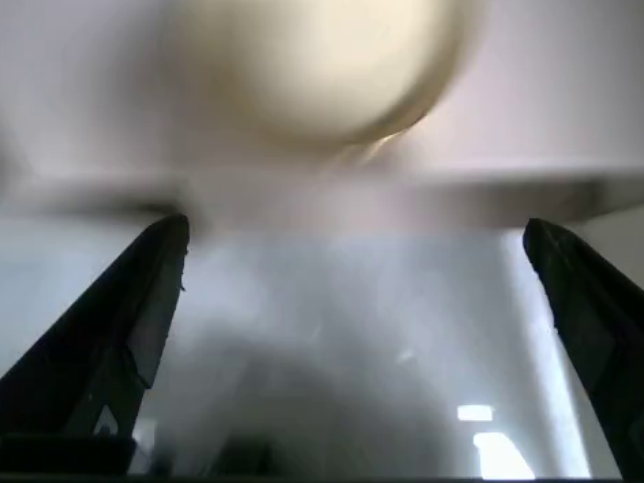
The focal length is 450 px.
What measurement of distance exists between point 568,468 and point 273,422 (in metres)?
0.433

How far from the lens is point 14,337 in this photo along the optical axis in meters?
0.730

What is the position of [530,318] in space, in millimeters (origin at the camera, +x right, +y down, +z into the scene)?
(311, 115, 659)

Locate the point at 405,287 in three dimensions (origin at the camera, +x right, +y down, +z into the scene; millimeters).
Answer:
(129, 70, 681)

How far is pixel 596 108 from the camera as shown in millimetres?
244

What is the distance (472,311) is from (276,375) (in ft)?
1.035

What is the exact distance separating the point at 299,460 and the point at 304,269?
289 mm

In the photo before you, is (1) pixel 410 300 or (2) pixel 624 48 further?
(1) pixel 410 300

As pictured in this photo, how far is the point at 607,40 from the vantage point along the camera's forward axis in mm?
247

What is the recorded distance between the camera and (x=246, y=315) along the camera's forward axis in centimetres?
69.9

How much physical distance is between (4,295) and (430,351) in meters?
0.692

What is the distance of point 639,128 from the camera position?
0.240 m

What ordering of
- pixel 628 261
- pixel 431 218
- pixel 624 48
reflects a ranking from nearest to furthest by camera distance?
pixel 624 48 → pixel 628 261 → pixel 431 218

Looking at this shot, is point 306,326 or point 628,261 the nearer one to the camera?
point 628,261

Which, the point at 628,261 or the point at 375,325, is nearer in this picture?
the point at 628,261

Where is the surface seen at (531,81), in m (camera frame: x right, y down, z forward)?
(0.119, -0.091, 0.250)

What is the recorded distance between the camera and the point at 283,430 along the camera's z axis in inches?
26.74

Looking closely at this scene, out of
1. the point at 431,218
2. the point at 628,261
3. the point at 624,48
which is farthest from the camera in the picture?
the point at 431,218

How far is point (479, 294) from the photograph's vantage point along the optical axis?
0.669 metres

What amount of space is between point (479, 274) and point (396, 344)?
0.165 meters

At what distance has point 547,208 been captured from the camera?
20.33 inches

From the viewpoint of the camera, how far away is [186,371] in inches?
27.60

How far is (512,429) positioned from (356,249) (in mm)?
350
